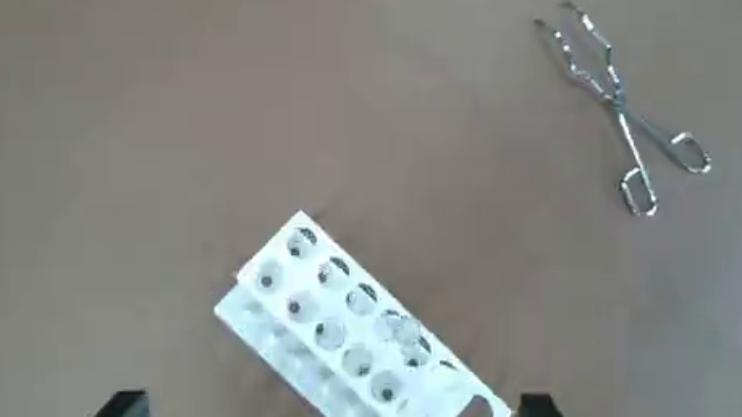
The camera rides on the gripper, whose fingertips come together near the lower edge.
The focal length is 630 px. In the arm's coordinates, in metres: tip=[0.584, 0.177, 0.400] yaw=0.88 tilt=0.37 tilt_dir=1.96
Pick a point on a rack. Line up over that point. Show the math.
Rack: pixel (361, 361)
Where the gripper would land: (289, 348)
Gap right in the picture ≈ 0.051 m
Gap up in the picture ≈ -0.006 m
Picture right, in the arm's axes = (cos(yaw), sin(yaw)) = (cos(0.88), sin(0.88)) = (0.637, 0.771)
Picture up, in the arm's axes = (-sin(yaw), cos(yaw)) = (-0.771, 0.637)
Move = gap right · picture right + gap up · picture up = 0.051 · (0.637, 0.771) + (-0.006) · (-0.771, 0.637) = (0.037, 0.035) m
Goal = tip + move = (0.584, 0.177) + (0.037, 0.035) = (0.621, 0.212) m
Distance to move = √(0.037² + 0.035²) = 0.051 m
Lined up before the move (within 0.02 m)? 0.051 ≥ 0.02, so no
